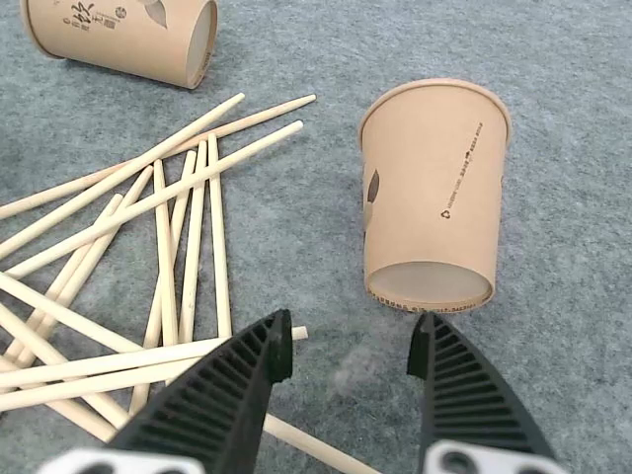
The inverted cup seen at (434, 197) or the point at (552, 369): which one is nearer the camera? The inverted cup seen at (434, 197)
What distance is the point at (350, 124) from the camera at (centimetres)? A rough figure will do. 26 centimetres
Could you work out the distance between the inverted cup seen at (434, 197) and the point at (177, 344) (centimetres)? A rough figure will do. 12 centimetres
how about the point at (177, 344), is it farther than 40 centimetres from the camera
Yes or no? No
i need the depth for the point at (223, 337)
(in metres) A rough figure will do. 0.18 metres
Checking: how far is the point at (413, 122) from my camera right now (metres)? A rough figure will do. 0.18 metres
